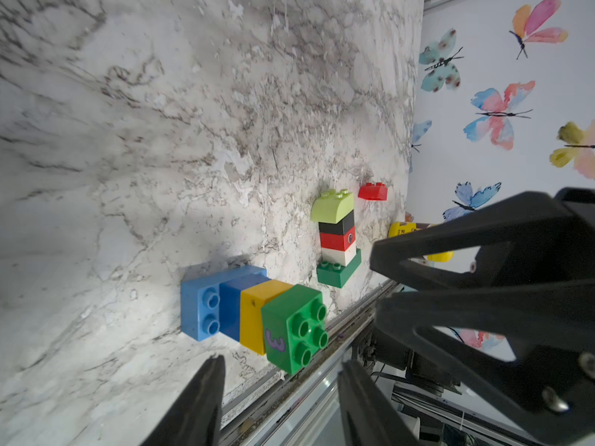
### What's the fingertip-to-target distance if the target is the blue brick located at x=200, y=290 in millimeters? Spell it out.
Seventy-six millimetres

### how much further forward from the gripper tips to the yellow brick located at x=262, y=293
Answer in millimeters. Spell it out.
Fifty-two millimetres

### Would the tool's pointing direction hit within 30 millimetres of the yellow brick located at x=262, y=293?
Yes

